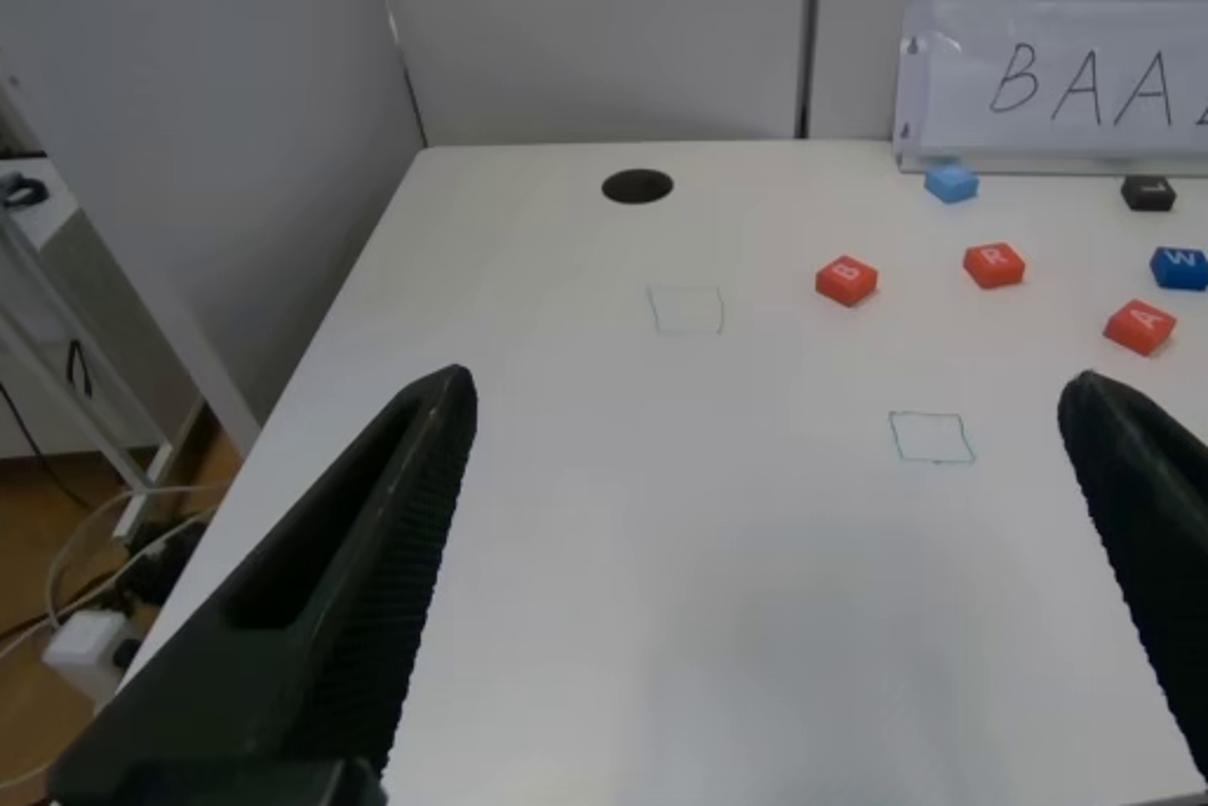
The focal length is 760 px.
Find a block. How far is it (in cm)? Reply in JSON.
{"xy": [1143, 325], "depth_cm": 46.6}
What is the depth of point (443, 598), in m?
0.353
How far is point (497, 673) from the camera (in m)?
0.327
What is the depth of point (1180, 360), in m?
0.465
